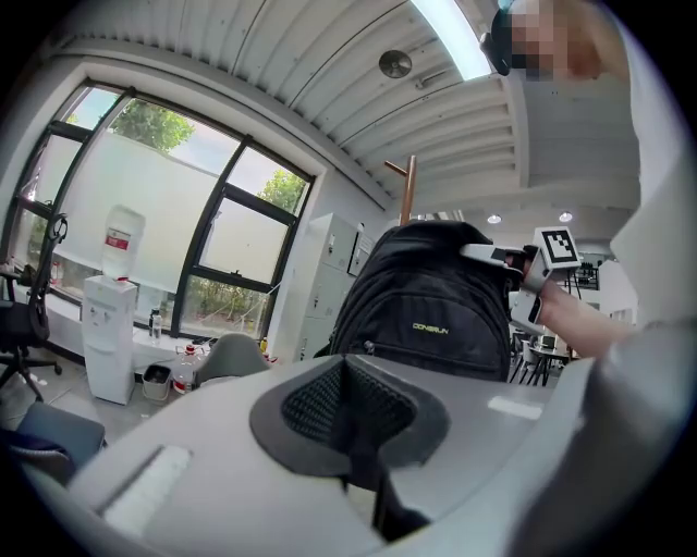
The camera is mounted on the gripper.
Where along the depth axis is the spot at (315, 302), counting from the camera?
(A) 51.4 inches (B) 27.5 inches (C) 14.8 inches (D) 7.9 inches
A
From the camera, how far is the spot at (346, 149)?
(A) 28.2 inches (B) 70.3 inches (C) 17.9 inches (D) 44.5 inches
B
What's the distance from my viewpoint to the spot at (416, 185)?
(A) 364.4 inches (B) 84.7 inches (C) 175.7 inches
B
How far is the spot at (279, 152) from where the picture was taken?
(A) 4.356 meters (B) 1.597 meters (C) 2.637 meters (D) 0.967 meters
B
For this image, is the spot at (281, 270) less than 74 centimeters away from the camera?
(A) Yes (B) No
B
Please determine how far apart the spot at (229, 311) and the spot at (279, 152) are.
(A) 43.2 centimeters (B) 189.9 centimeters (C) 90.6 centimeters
B
